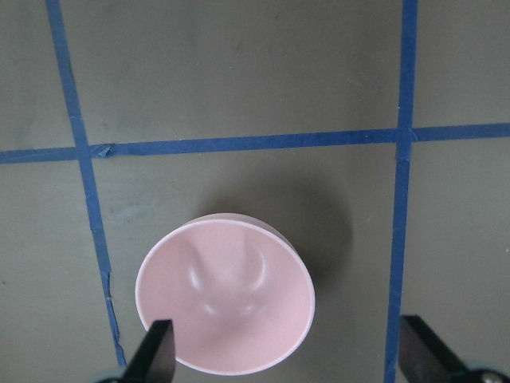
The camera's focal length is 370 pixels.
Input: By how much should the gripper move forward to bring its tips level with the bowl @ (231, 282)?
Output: approximately 0.134 m
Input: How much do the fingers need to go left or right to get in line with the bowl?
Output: left by 0.033 m
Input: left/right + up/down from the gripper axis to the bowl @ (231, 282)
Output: left by 0.033 m, down by 0.029 m
